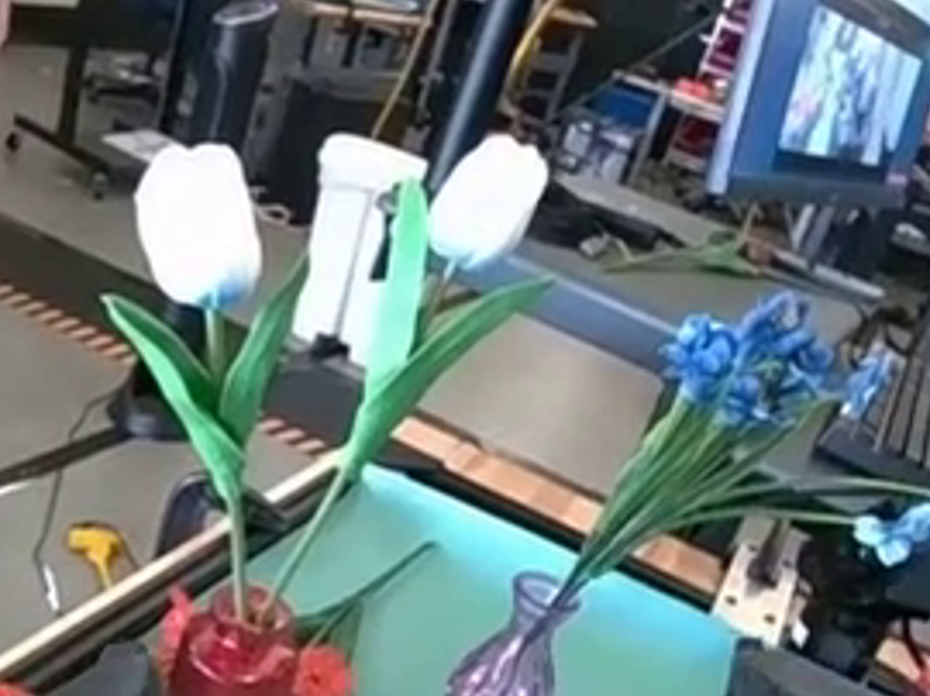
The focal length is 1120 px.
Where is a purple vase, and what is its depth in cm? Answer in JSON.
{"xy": [501, 690], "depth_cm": 59.6}
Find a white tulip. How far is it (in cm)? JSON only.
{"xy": [194, 198], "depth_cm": 30.4}
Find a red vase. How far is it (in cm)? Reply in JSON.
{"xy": [232, 673], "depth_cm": 45.5}
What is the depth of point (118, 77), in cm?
468.9
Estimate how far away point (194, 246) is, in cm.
30.9
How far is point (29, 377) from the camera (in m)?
2.770
